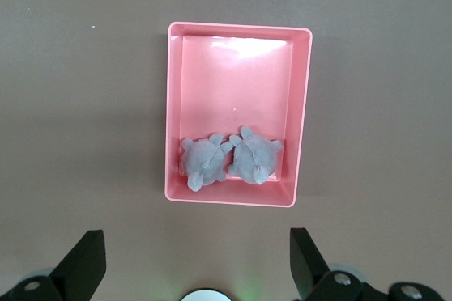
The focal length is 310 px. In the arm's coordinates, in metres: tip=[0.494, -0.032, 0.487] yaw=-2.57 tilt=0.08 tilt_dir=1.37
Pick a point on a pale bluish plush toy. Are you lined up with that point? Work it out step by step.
Pale bluish plush toy: at (254, 163)
Spot straight below the gripper: (223, 108)
Offset right in the picture ≈ 0.059 m
Offset up in the picture ≈ -0.096 m
Picture right, in the arm's axes = (cos(yaw), sin(yaw)) = (cos(-2.57), sin(-2.57)) = (-0.841, -0.541)
Picture up, in the arm's axes = (-sin(yaw), cos(yaw)) = (0.541, -0.841)
Move = offset right × picture right + offset up × picture up = 0.059 × (-0.841, -0.541) + (-0.096) × (0.541, -0.841) = (-0.102, 0.049) m
Target = tip + move = (0.494, -0.032) + (-0.102, 0.049) = (0.392, 0.017) m
Length of the move = √((-0.102)² + 0.049²) = 0.113 m
Lined up (within 0.02 m)? 0.113 ≥ 0.02, so no
